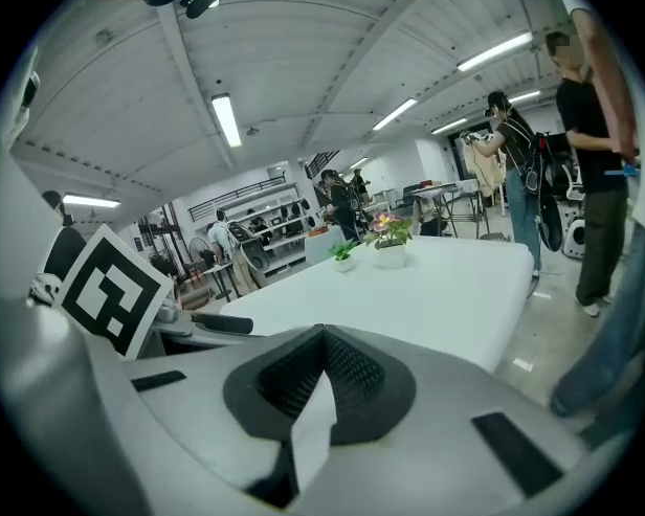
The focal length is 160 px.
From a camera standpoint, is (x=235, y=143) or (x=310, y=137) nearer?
(x=235, y=143)

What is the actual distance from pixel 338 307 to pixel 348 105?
12.289 feet

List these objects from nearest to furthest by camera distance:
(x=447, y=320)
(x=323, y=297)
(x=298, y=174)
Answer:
1. (x=447, y=320)
2. (x=323, y=297)
3. (x=298, y=174)

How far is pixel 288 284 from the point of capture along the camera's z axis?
0.557 meters

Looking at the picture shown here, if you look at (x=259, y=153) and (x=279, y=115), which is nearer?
(x=279, y=115)

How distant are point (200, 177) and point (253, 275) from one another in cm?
336.7

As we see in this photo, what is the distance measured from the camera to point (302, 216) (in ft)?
12.111

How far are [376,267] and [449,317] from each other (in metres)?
0.263

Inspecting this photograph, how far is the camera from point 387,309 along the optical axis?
0.277 m

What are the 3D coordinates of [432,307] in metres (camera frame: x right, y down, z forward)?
(0.190, 0.087, 0.236)

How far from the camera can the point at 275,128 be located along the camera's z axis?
2.555m

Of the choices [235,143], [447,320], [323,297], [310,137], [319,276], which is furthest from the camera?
[310,137]

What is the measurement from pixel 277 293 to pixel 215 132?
275.3 centimetres

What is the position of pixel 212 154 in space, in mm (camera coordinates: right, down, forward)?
(-2349, -2165, 2556)

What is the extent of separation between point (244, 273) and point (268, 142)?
3062 millimetres

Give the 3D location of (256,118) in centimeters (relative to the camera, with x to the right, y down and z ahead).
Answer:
(-116.7, -240.5, 206.2)

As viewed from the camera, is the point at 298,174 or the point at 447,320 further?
the point at 298,174

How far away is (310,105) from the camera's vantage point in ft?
7.001

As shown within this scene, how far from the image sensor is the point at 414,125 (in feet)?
10.614

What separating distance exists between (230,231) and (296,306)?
1976 mm

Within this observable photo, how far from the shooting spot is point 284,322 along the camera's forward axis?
343mm

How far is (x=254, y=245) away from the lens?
6.765ft

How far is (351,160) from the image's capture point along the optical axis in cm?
462.8
